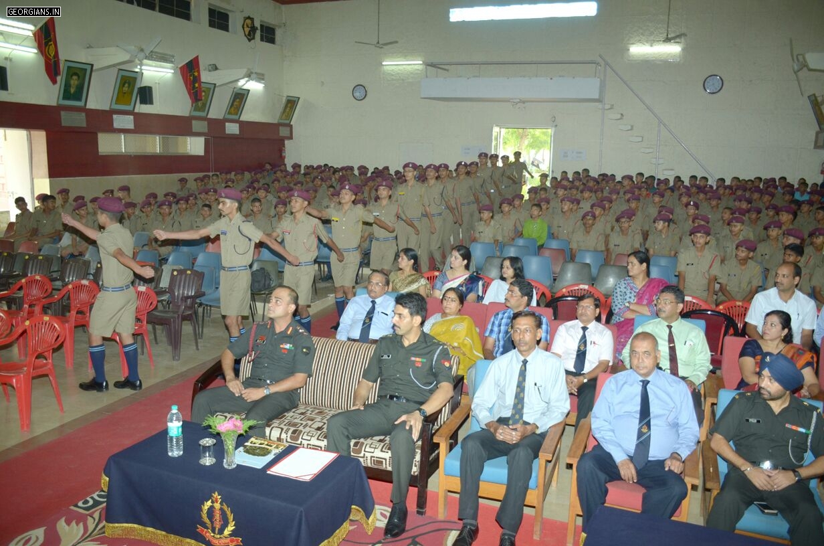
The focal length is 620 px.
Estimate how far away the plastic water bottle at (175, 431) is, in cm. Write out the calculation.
Endpoints: (174, 404), (175, 457)
Physical size ~ 28.5 cm
Apparent size = sqrt((175 - 174)**2 + (457 - 404)**2) = 53 px
Depth = focal length * physical size / apparent size = 620 * 28.5 / 53 = 333.4 cm
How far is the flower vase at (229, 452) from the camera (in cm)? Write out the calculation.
Endpoints: (229, 431), (231, 469)
Physical size ~ 19.6 cm
Apparent size = sqrt((231 - 229)**2 + (469 - 431)**2) = 38 px
Depth = focal length * physical size / apparent size = 620 * 19.6 / 38 = 319.8 cm
